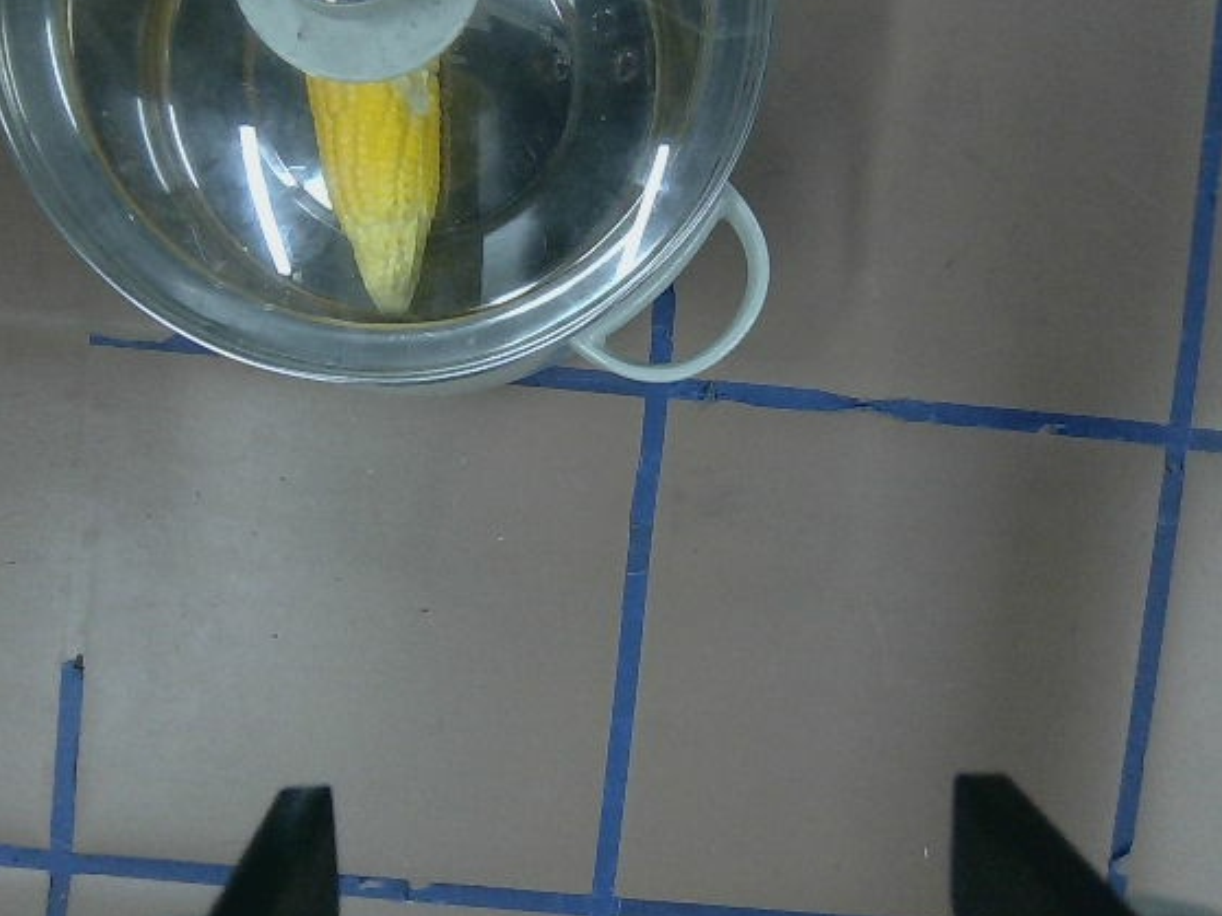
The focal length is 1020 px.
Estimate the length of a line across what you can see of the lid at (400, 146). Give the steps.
Real size ≈ 21.7 cm
Edges: (14, 146), (739, 146)
Size in the image = 739 − 14 = 725 px
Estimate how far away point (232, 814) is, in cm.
45.9
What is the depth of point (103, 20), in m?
0.336
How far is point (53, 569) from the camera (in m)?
0.452
